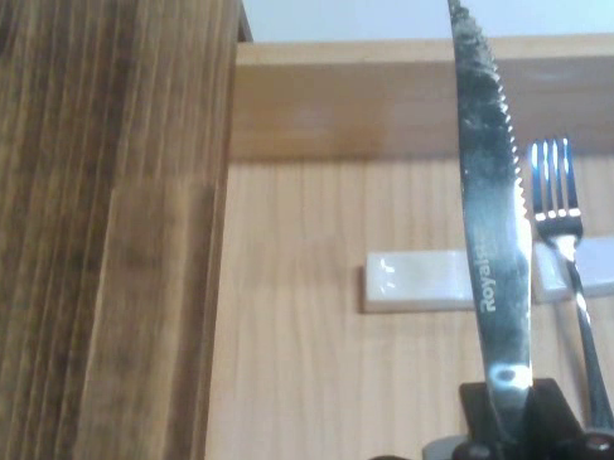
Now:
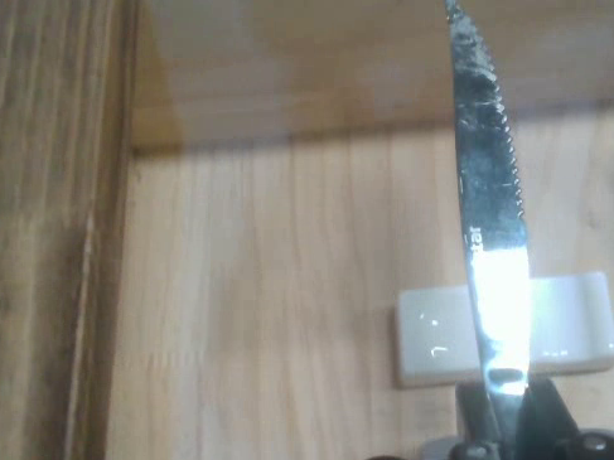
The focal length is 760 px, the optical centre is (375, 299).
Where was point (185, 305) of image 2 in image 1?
[230, 257]
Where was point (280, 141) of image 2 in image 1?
[295, 160]
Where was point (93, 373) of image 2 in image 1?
[215, 262]
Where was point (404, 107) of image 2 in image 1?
[376, 145]
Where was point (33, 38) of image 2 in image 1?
[181, 87]
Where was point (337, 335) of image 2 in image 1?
[326, 281]
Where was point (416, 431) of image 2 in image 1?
[372, 338]
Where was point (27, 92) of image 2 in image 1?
[179, 116]
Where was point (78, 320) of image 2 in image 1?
[210, 234]
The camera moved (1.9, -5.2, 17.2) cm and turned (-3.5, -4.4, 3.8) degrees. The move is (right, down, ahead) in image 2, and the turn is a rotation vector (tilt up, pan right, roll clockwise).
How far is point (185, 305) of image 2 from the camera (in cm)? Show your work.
Match in image 1: (230, 257)
Lens distortion: small
With the camera's turn undone = (230, 257) rotated by (3.5, 4.4, -3.8) degrees = (285, 219)
Parallax in x = 285 - 185 = 100 px
Pixels from centre = 285 - 375 = -90 px
Depth = (focal length * move right - pixels from centre * move ahead) / parallax = (760 * 1.9 - (-90) * 17.2) / 100 = (1444 - (-1548)) / 100 = 2992 / 100 = 29.9 cm
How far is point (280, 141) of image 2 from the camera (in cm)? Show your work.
Match in image 1: (295, 160)
Lens distortion: small
With the camera's turn undone = (295, 160) rotated by (3.5, 4.4, -3.8) degrees = (342, 116)
Parallax in x = 342 - 280 = 62 px
Pixels from centre = 342 - 375 = -33 px
Depth = (focal length * move right - pixels from centre * move ahead) / parallax = (760 * 1.9 - (-33) * 17.2) / 62 = (1444 - (-567.6)) / 62 = 2011.6 / 62 = 32.4 cm
